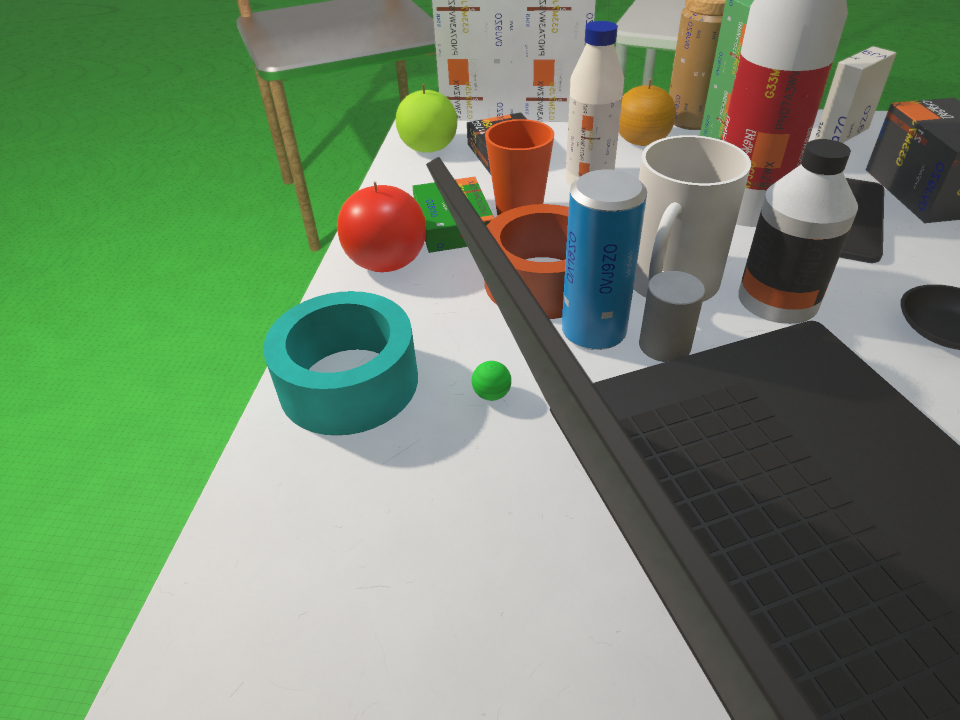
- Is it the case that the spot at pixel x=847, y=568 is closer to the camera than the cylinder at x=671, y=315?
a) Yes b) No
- a
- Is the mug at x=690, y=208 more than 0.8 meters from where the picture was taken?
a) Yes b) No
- b
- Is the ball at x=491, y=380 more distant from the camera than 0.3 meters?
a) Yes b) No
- a
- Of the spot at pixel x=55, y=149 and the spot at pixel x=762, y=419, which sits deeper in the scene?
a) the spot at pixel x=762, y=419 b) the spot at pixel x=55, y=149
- b
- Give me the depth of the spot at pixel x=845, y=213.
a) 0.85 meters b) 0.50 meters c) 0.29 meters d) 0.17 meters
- b
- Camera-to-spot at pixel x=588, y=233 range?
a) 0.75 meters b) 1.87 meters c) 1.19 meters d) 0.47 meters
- d
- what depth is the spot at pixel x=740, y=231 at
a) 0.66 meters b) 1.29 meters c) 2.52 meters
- a
